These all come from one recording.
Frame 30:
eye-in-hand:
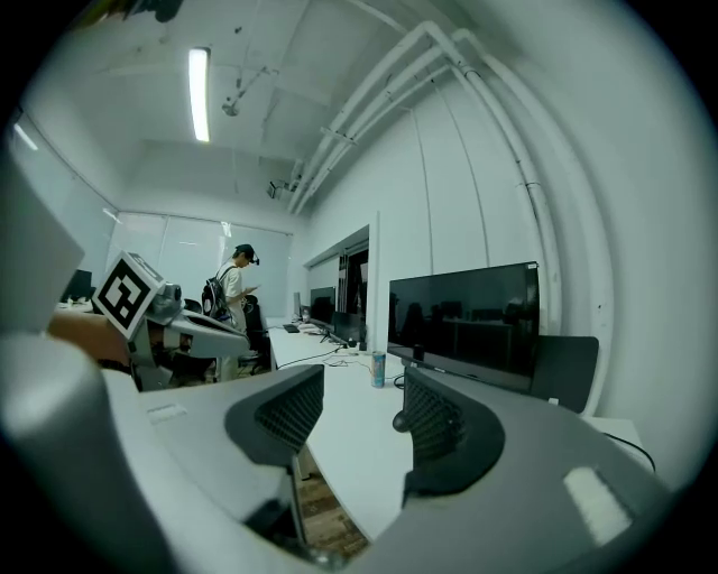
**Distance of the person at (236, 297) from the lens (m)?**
1.21

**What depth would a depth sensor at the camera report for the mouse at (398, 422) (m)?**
0.38

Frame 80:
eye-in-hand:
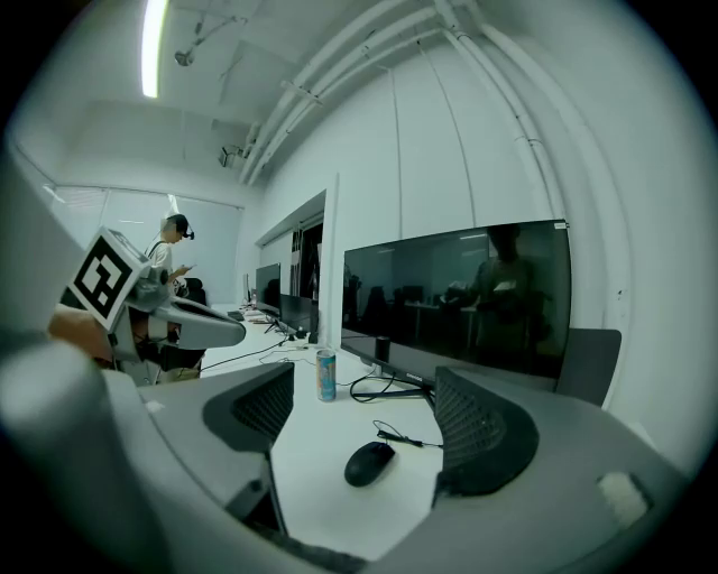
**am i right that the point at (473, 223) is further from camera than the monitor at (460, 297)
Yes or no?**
Yes.

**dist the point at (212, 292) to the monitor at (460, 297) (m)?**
3.06

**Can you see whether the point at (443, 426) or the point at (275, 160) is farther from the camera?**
point at (275, 160)

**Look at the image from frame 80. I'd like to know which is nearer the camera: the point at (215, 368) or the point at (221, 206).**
point at (215, 368)

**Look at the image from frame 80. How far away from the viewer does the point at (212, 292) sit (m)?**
2.09

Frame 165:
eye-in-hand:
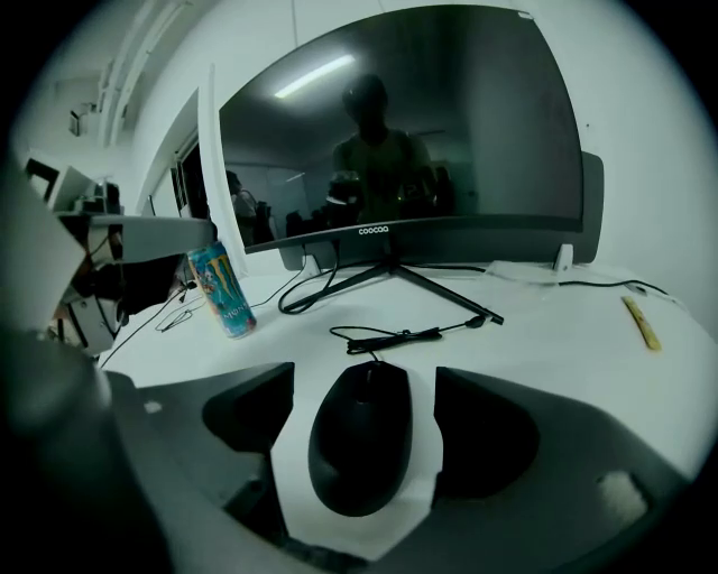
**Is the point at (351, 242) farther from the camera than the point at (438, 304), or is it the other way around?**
point at (351, 242)

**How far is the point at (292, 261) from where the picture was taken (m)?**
0.44

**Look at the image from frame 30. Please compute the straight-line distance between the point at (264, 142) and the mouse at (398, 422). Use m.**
3.54

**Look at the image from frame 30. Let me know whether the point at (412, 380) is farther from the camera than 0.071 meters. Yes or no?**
Yes.

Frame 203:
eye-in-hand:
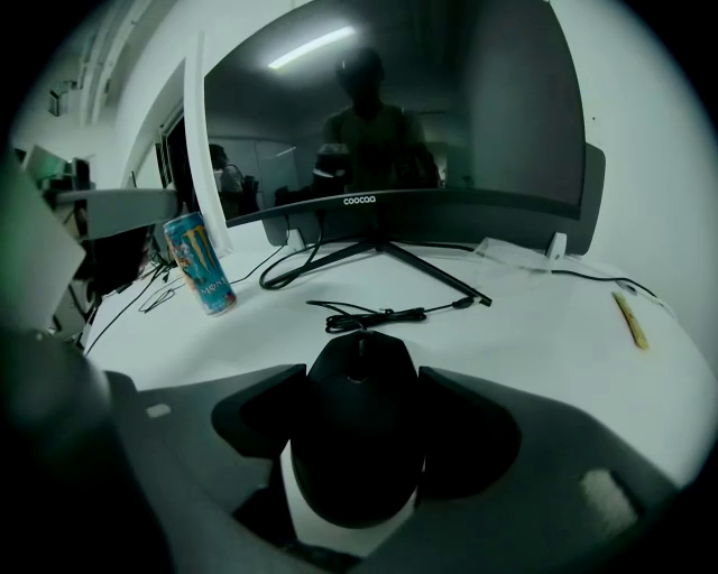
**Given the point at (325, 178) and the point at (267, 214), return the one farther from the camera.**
point at (267, 214)

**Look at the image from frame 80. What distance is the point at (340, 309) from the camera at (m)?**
0.95

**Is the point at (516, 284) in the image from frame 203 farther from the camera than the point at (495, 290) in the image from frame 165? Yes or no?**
No.

